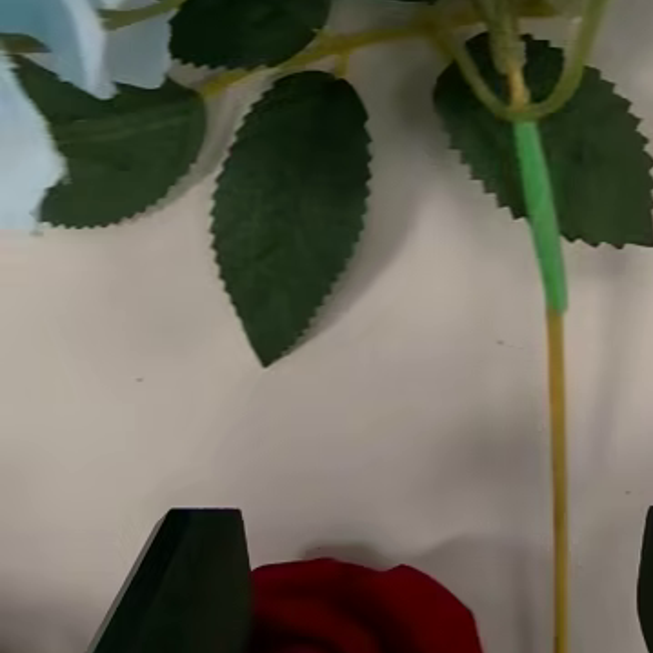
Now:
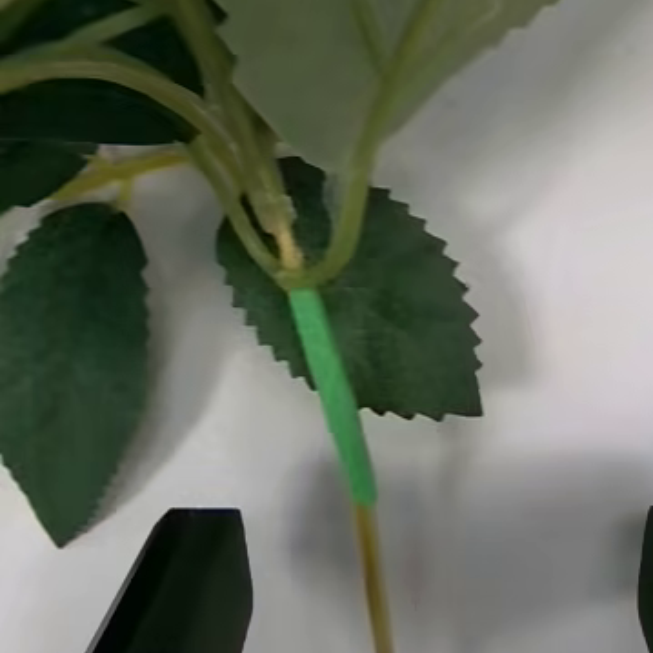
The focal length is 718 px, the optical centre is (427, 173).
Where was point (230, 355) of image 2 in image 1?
[426, 203]
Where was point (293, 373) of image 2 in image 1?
[500, 204]
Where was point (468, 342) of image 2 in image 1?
[646, 185]
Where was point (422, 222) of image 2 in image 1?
[612, 85]
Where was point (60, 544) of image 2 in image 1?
[266, 363]
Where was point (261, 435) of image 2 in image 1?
[449, 272]
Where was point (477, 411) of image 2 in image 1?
[651, 243]
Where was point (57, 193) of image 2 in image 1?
[288, 61]
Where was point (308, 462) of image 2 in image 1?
[489, 296]
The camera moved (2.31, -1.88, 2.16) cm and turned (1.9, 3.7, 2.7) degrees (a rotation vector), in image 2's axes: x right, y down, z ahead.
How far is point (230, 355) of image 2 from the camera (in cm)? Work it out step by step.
Same point in image 1: (426, 203)
Lens distortion: small
Corrected for the turn = (426, 203) rotated by (-1.9, -3.7, -2.7) degrees = (382, 228)
Parallax in x = 382 − 230 = 152 px
Pixels from centre = 382 − 427 = -45 px
Depth = (focal length × move right − pixels from centre × move ahead) / parallax = (718 × 2.31 − (-45) × 2.16) / 152 = (1658.58 − (-97.2)) / 152 = 1755.78 / 152 = 11.6 cm
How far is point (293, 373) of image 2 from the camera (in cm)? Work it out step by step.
Same point in image 1: (500, 204)
Lens distortion: small
Corrected for the turn = (500, 204) rotated by (-1.9, -3.7, -2.7) degrees = (455, 225)
Parallax in x = 455 − 293 = 162 px
Pixels from centre = 455 − 427 = 28 px
Depth = (focal length × move right − pixels from centre × move ahead) / parallax = (718 × 2.31 − 28 × 2.16) / 162 = (1658.58 − 60.48) / 162 = 1598.1 / 162 = 9.9 cm
